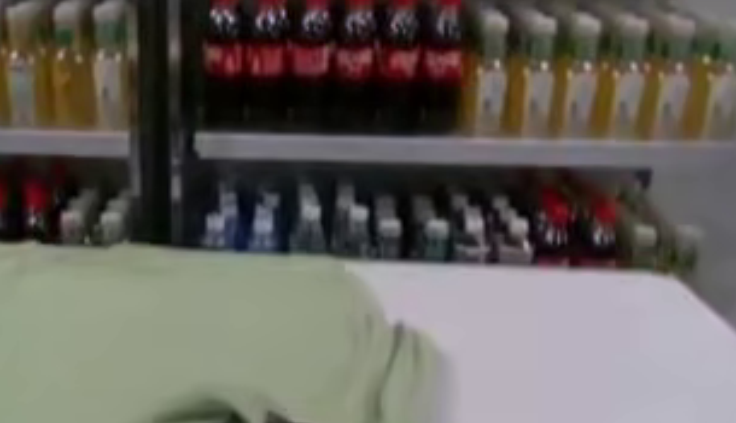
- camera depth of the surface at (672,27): 1.357m
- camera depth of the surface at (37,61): 1.266m
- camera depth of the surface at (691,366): 0.533m
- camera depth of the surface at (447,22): 1.324m
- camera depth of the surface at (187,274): 0.581m
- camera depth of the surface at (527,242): 1.422m
